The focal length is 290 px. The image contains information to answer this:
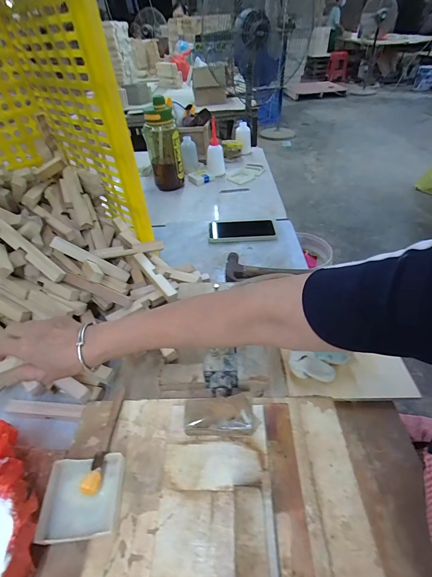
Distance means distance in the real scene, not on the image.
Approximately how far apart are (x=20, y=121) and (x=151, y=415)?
0.629m

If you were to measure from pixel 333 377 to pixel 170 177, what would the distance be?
2.539 feet

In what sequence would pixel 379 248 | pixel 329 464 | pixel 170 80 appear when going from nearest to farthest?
pixel 329 464 → pixel 379 248 → pixel 170 80

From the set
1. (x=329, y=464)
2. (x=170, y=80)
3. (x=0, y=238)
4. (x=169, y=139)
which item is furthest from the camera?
(x=170, y=80)

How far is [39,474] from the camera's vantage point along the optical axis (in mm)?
329

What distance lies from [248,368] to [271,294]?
0.142 metres

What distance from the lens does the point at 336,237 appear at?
1.902m

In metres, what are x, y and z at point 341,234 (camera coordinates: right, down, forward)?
(0.841, -0.358, 1.922)

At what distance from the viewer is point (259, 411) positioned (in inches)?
14.26

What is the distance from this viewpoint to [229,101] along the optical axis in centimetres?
163.5

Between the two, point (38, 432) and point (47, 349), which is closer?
point (47, 349)

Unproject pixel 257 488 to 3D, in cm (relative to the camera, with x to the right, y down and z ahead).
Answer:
(4.2, 20.1, 29.0)

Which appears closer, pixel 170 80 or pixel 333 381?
pixel 333 381

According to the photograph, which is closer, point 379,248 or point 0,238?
point 0,238

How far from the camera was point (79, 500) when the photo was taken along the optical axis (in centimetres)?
30.7

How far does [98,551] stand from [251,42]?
1771 mm

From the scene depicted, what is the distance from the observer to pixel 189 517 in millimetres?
289

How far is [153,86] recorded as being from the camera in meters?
2.359

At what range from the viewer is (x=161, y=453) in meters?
0.336

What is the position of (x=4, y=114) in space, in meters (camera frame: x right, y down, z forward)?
(-0.413, -0.341, 0.561)

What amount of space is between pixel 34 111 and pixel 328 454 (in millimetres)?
793

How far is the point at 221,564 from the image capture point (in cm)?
26.2

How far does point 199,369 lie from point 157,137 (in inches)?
28.86
